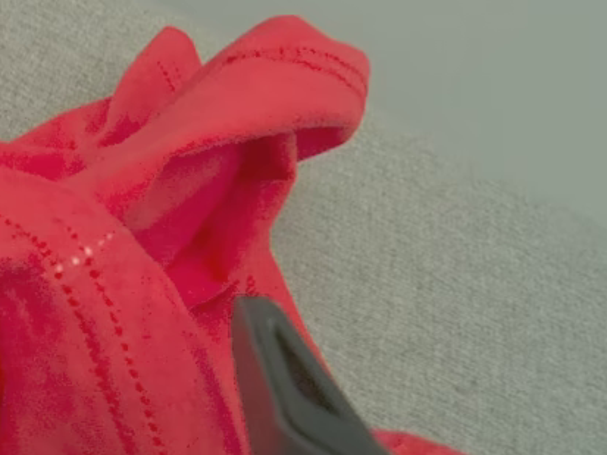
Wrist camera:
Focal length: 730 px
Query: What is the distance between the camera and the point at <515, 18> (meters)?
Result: 0.588 meters
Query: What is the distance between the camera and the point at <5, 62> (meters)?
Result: 0.213 meters
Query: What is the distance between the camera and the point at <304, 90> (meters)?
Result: 0.164 meters
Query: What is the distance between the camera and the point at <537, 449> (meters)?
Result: 0.251 meters
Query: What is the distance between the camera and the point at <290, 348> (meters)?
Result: 0.098 meters
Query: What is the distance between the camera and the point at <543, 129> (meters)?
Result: 0.659 meters
